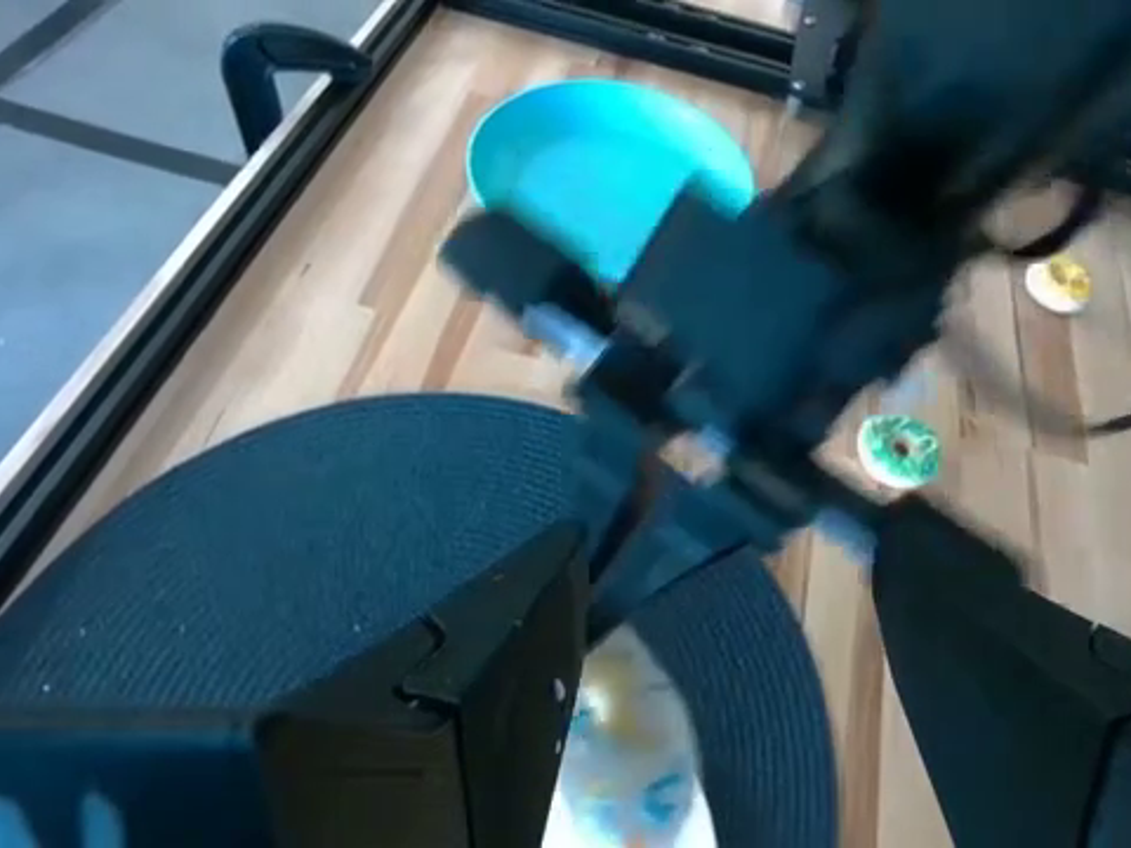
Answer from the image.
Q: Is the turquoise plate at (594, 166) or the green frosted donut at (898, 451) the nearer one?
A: The green frosted donut
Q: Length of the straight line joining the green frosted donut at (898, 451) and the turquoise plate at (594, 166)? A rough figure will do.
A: 31cm
